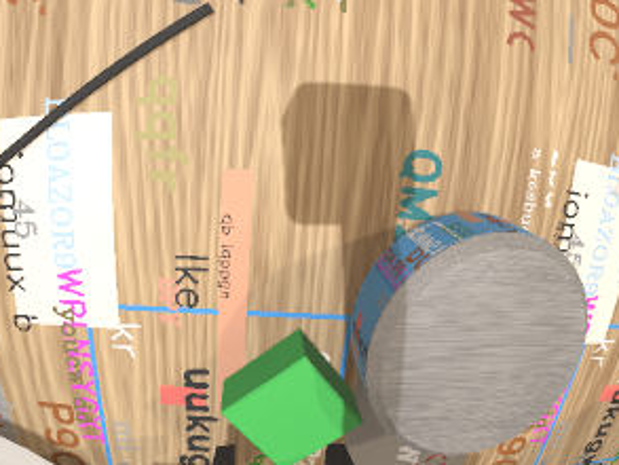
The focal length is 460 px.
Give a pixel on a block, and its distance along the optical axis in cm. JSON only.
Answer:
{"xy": [290, 402], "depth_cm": 14.7}

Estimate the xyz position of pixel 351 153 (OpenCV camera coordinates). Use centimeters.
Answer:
(1.4, -2.6, 15.1)

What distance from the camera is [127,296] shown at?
155mm

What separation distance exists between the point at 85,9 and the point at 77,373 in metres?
0.137

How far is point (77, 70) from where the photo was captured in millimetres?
133

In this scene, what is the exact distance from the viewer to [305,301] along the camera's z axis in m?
0.163

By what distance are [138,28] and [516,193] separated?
5.63 inches

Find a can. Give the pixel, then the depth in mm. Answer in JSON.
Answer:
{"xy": [467, 332], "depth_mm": 133}

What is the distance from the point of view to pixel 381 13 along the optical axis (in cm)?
14.0

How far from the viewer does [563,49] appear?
5.86 inches

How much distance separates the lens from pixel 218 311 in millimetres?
160

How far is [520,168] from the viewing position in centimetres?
15.9

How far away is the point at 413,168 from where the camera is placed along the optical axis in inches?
6.09

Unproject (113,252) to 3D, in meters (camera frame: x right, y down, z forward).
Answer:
(-0.068, 0.006, 0.150)
